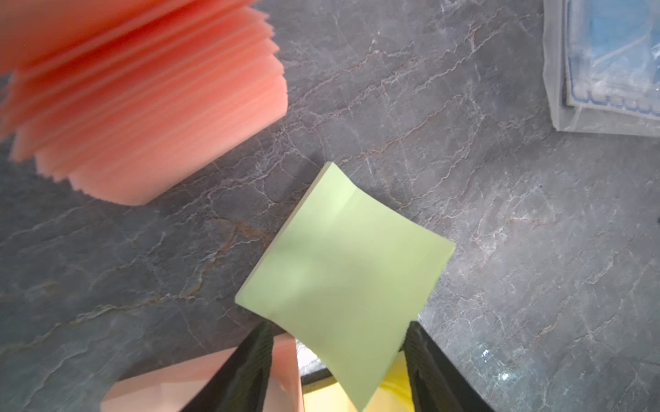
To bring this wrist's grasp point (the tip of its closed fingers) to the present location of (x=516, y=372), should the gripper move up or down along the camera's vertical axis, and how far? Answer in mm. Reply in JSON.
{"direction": "down", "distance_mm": 63}

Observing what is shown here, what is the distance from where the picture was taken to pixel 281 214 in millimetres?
119

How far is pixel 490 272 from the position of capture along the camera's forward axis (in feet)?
0.523

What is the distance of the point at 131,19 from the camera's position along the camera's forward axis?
0.064m

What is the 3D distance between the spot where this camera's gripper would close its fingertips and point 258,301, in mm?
43

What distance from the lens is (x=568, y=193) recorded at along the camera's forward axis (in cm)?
18.4

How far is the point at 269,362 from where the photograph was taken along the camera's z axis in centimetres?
9.3

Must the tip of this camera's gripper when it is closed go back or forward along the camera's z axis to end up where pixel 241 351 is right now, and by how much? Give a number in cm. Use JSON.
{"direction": "back", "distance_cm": 1.9}

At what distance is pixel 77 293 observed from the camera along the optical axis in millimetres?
95

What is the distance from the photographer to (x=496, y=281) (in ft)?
0.528

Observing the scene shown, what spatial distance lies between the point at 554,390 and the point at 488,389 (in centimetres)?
7.0

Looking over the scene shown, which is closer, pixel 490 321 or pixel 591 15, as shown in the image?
pixel 490 321

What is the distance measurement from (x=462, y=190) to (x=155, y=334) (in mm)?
184

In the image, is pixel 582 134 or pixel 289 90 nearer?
pixel 289 90

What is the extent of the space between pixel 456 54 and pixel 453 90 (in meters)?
0.023

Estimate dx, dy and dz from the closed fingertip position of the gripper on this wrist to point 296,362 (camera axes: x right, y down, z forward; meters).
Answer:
(-0.017, 0.017, 0.009)

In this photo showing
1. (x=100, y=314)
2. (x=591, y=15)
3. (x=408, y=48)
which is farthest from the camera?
(x=591, y=15)

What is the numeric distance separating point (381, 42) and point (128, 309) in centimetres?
18.0

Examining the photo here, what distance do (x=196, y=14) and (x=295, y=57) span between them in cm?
6.0

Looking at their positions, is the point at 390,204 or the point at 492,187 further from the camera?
the point at 492,187

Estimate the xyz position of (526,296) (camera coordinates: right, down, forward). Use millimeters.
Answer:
(141, 64, 170)

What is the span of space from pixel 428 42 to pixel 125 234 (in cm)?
19.1

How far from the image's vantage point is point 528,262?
170 millimetres

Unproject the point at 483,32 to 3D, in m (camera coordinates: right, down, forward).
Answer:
(0.103, -0.111, 0.159)

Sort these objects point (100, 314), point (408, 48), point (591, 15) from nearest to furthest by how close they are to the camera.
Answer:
1. point (100, 314)
2. point (408, 48)
3. point (591, 15)

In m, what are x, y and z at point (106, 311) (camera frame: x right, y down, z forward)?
(-0.097, 0.043, 0.097)

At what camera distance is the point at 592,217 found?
19.3 cm
